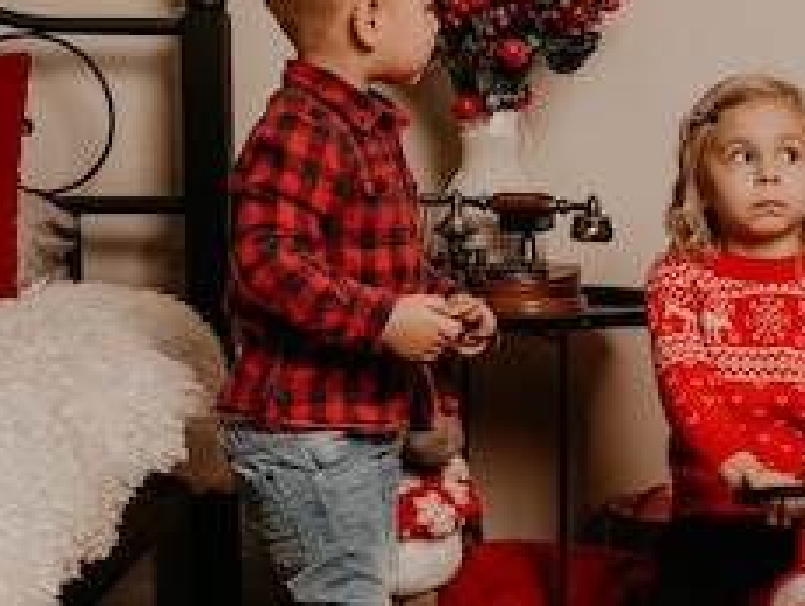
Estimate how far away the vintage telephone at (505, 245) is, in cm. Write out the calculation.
Edge pixels: (425, 236), (613, 239)
True size parallel to the image plane ≈ 25.4 cm
Size in pixels = √((613 - 425)² + (239 - 236)²) = 188 px
Focal length ≈ 2020 px
Distance from the camera = focal length · true size / size in pixels = 2020 · 25.4 / 188 = 272.9 cm
